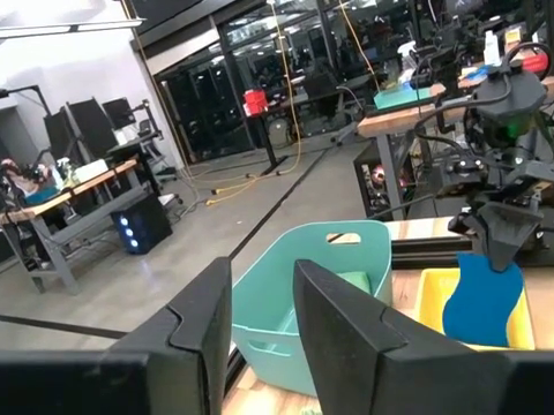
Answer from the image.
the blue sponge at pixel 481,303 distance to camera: 17.3 in
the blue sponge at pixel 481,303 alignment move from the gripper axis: Right: 11.2 in / down: 7.8 in
